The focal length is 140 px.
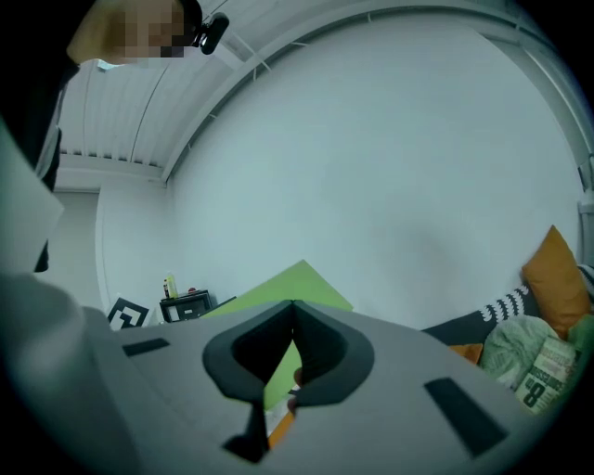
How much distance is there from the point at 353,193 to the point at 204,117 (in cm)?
164.1

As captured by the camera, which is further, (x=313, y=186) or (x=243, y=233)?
(x=243, y=233)

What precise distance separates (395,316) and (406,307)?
0.198 ft

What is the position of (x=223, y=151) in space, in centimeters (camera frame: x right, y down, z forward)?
(-62.3, -69.9, 101.2)

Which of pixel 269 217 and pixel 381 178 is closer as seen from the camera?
pixel 381 178

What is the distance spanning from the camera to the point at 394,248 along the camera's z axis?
1.625 ft

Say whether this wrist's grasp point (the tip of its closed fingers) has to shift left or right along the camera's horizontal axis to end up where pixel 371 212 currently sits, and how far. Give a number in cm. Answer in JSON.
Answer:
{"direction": "right", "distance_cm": 31.7}

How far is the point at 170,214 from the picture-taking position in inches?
62.96

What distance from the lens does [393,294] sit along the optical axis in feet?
1.613

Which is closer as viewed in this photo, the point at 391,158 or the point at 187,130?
the point at 391,158

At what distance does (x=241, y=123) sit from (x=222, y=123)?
356mm

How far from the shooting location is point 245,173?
87.6cm

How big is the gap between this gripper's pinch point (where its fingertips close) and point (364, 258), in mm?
537

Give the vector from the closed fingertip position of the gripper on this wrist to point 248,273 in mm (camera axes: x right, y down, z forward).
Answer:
(-312, 205, 773)

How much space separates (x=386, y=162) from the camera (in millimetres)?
495

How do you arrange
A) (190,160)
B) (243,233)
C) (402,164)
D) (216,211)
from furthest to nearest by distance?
(190,160) > (216,211) > (243,233) > (402,164)

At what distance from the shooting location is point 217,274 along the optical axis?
1054mm

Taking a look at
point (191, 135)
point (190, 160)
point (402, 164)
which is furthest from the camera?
point (190, 160)

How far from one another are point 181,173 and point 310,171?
1.852 m

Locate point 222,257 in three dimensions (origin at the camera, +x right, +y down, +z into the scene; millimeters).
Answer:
(-579, 182, 1011)

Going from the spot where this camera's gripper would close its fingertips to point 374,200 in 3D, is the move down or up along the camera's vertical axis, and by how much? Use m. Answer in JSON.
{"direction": "up", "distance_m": 0.190}

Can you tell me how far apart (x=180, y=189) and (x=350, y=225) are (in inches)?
78.81

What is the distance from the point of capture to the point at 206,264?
3.720 feet

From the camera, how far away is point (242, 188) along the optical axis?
889 mm

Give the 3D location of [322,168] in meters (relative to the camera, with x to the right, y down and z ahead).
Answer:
(0.124, -0.316, 0.633)

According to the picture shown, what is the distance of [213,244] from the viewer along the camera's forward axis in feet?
3.508

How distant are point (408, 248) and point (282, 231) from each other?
1.941 feet
